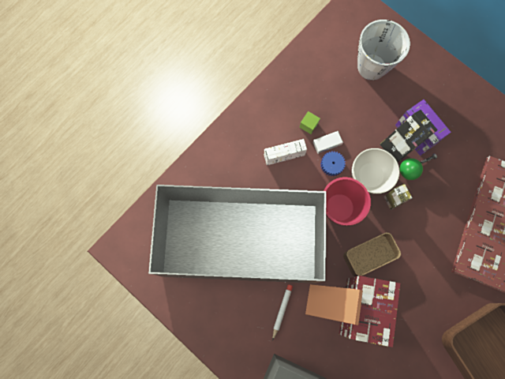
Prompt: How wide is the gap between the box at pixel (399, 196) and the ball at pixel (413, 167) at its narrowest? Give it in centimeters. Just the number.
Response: 3.0

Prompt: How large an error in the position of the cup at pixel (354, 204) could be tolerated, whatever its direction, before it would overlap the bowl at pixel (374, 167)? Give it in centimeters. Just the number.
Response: 0.6

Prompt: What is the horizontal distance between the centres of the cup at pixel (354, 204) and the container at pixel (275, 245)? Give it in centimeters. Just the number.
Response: 20.4

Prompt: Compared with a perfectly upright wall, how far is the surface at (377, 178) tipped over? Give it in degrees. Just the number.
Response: 90

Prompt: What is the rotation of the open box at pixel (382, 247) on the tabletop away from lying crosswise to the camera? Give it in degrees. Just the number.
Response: 25

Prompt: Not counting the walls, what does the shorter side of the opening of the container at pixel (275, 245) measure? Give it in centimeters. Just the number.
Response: 14.5

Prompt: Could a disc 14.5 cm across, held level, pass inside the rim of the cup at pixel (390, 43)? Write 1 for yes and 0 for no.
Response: 0

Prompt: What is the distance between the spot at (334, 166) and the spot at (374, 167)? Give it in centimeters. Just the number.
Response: 8.3

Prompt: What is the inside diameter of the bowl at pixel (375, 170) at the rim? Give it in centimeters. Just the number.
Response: 8.5

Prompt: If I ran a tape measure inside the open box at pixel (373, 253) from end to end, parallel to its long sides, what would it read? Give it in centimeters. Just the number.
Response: 9.0

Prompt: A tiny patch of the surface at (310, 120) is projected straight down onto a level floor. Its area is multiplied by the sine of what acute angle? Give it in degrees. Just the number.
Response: 90

